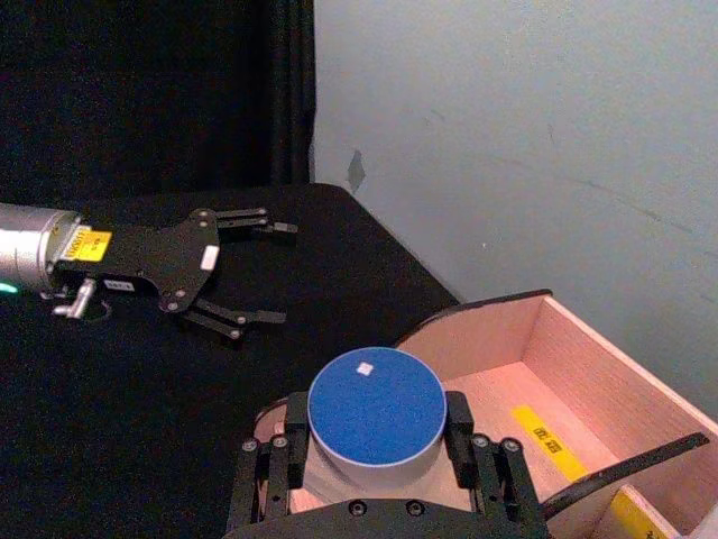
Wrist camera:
**Question:** Give the depth of pixel (x=507, y=213) relative to the camera.
**Answer:** about 42.5 centimetres

**Question:** Estimate the camera's range to pixel (x=597, y=222).
**Answer:** about 33.4 centimetres

**Question:** Say how far pixel (x=157, y=204) is from pixel (x=537, y=395).
**Answer:** about 63.8 centimetres

**Question:** What's the distance to pixel (x=586, y=20) from the camera position?
**Answer:** about 31.5 centimetres

